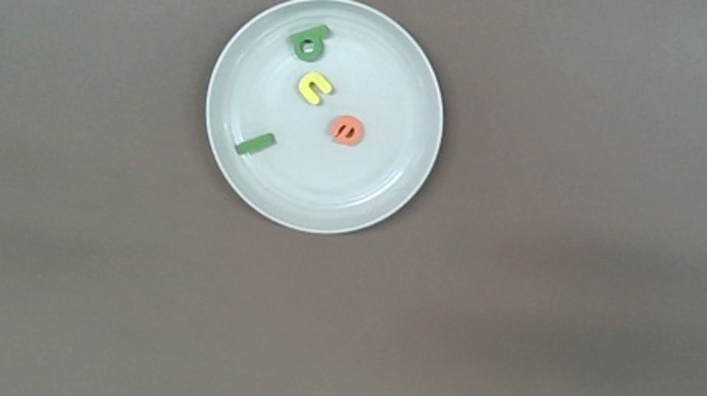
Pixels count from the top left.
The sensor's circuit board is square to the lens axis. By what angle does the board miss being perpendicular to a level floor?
77°
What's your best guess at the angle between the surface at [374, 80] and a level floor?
2°
